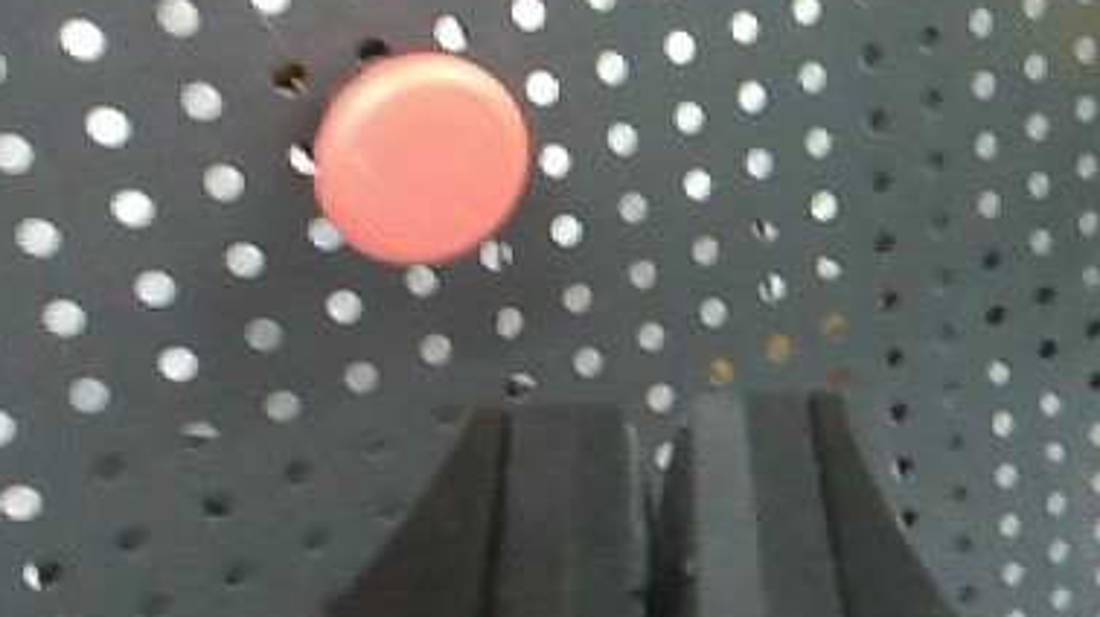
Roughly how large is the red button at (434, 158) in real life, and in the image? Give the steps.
True size ~ 3.9 cm
Opposite edges: (315, 158), (531, 158)
Size in the image = 531 - 315 = 216 px
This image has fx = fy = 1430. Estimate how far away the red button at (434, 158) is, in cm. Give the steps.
Depth = focal length * true size / size in the image = 1430 * 3.9 / 216 = 25.8 cm
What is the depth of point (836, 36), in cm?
31.2
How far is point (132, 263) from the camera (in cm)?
25.4
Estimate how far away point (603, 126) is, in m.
0.29
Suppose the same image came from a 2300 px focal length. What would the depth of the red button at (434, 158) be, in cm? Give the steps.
Depth = focal length * true size / size in the image = 2300 * 3.9 / 216 = 41.5 cm
